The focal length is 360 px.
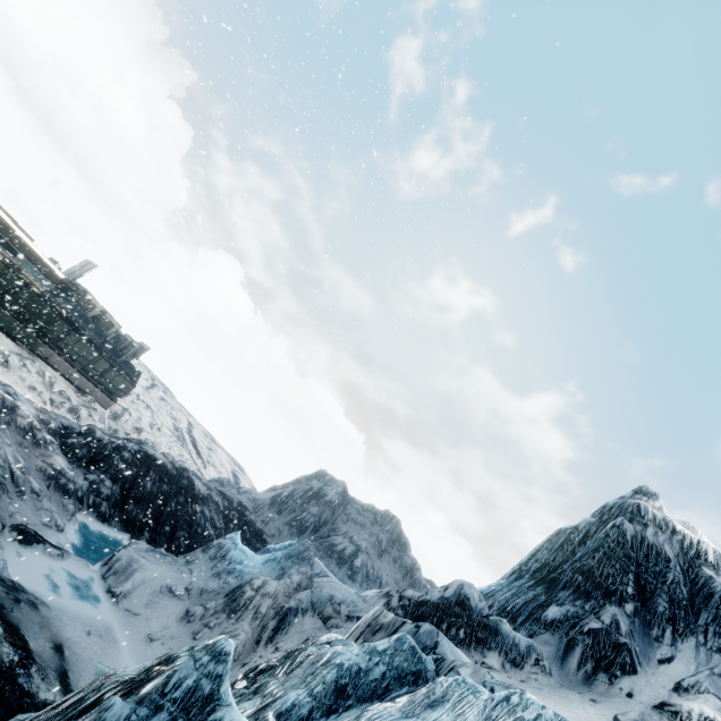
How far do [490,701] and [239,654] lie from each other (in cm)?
891

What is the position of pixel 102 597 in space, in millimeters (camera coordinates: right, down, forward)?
(-7317, 6751, 10278)

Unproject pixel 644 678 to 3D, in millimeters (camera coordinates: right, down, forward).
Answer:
(10247, 11497, 13079)

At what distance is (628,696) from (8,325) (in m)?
34.4

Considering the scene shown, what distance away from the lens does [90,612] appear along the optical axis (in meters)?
9.34

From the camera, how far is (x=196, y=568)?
13378 millimetres

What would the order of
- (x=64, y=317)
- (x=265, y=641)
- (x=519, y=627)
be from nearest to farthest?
(x=265, y=641) < (x=519, y=627) < (x=64, y=317)

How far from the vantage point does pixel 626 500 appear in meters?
20.8

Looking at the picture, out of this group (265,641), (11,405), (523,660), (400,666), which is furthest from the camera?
(523,660)

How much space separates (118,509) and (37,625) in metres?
9.11

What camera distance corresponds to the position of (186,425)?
173 ft

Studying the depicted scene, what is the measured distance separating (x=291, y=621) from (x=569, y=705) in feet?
30.9

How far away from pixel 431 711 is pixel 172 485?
18.4 metres

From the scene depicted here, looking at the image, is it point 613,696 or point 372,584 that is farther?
point 372,584

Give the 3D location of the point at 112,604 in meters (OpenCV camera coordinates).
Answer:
(-7.01, 6.92, 10.25)

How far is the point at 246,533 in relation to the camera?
25.0 metres

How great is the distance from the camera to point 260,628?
36.3 feet

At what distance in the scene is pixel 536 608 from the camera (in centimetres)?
1627

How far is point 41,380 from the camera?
20.9 metres

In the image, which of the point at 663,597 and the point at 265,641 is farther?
the point at 663,597

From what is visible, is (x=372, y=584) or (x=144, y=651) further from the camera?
(x=372, y=584)

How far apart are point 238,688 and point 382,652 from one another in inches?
91.3

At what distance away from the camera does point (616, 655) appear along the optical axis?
13.7 metres
